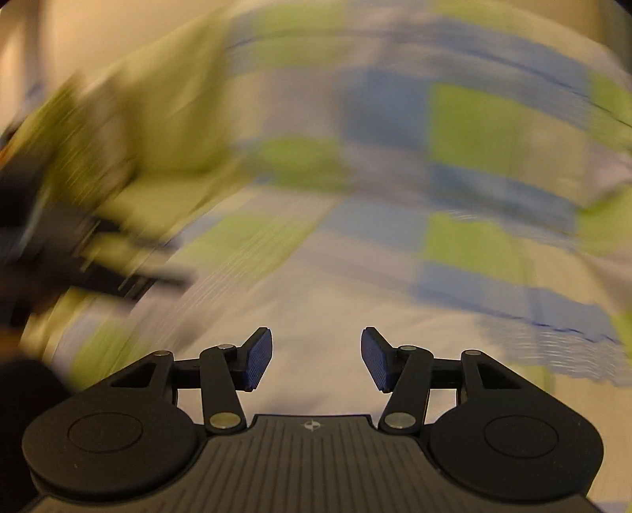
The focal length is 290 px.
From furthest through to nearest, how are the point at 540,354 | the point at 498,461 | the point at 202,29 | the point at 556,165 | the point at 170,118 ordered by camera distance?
the point at 170,118 > the point at 202,29 > the point at 556,165 > the point at 540,354 > the point at 498,461

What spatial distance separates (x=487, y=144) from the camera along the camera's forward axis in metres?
0.425

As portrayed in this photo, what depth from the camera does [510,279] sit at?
1.193 feet

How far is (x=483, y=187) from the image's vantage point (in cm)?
46.6

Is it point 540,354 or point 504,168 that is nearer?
point 540,354

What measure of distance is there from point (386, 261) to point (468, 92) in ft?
1.112

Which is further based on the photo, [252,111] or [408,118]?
[252,111]

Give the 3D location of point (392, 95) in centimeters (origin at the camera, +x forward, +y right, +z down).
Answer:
(42.9, 13.1, -29.6)

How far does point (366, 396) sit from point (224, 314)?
178 millimetres

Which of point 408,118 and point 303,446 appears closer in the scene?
point 303,446

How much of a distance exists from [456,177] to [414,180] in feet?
0.266

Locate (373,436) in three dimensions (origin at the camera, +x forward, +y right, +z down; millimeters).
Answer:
(52, 12, 34)

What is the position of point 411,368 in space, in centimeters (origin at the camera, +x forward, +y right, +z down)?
(7.9, 2.8, 2.9)

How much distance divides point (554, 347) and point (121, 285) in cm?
44.5

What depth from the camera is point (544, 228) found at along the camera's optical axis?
0.450 metres

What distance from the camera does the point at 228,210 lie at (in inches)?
21.28

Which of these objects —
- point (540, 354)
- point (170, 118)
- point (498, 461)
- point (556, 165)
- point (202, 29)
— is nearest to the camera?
point (498, 461)

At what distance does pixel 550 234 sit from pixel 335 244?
0.439 m

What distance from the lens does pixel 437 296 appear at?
344 millimetres

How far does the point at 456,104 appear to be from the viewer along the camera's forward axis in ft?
1.343

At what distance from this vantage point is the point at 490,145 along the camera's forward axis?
1.389 feet

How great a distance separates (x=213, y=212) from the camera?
54.0cm

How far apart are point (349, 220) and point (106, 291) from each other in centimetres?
39.4
